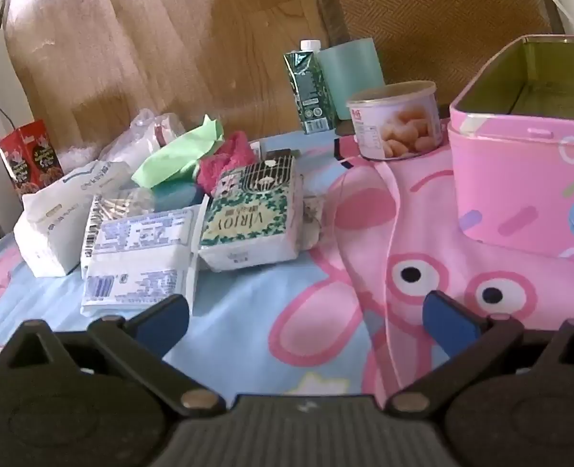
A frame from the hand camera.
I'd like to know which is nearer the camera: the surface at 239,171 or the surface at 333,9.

the surface at 239,171

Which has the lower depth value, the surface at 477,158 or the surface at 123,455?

the surface at 123,455

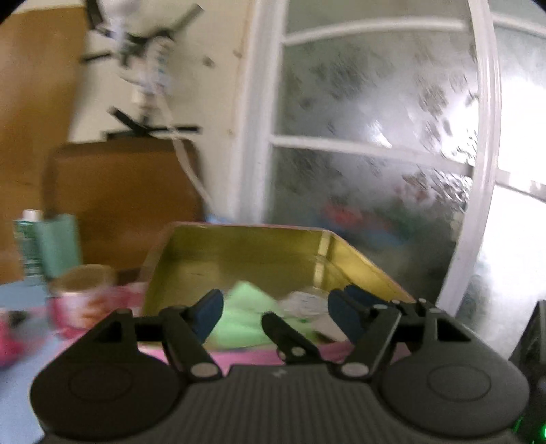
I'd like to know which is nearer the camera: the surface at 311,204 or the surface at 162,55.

the surface at 162,55

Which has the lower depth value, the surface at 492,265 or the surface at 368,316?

the surface at 368,316

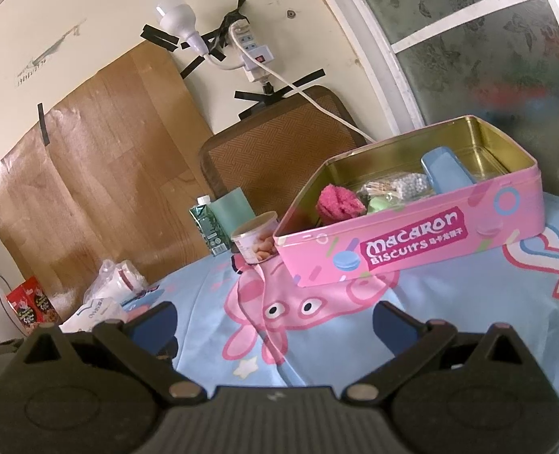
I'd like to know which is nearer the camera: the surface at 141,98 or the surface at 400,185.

the surface at 400,185

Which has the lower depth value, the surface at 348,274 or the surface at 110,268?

the surface at 348,274

